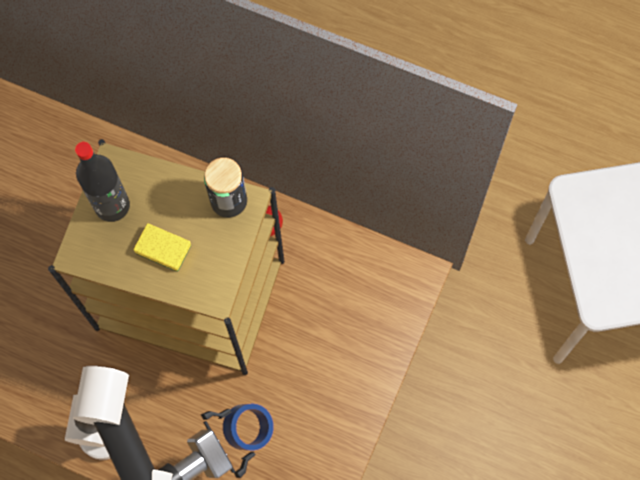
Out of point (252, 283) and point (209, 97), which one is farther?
point (209, 97)

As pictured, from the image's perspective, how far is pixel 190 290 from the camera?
241.9 centimetres

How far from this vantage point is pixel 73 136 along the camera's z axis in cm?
307.5

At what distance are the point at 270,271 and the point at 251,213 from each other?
0.481 metres

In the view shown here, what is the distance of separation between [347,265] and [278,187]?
0.714 metres

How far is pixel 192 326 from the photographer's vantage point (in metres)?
2.560

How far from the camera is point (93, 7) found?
2.948 m

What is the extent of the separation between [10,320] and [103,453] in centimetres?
42.3

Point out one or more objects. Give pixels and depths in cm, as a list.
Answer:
- bottle (101,184): 228.6 cm
- jar (225,187): 232.7 cm

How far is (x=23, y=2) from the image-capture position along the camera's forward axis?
3.113m

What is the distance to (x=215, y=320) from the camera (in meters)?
2.563

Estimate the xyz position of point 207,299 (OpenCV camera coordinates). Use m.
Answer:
(-0.231, 0.122, 2.412)

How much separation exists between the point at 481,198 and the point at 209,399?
0.855 meters

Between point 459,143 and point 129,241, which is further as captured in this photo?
point 459,143

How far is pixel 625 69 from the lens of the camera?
3814mm

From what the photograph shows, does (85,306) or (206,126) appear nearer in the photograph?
(85,306)

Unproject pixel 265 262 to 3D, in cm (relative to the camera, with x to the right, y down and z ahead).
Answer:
(-12.8, 5.3, 277.2)

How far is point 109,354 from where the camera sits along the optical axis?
2.887 metres
